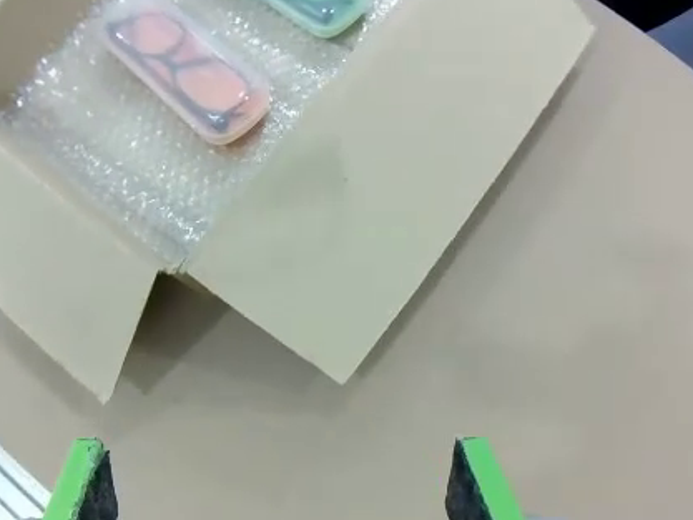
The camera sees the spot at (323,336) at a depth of 370 mm.
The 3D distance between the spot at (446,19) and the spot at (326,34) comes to 105 mm.
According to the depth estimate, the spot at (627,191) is 436 mm from the camera.
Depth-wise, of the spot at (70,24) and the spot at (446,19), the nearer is the spot at (446,19).
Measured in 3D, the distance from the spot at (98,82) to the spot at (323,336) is 285 mm.
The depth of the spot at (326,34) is 440 mm.
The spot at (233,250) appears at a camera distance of 339 mm.
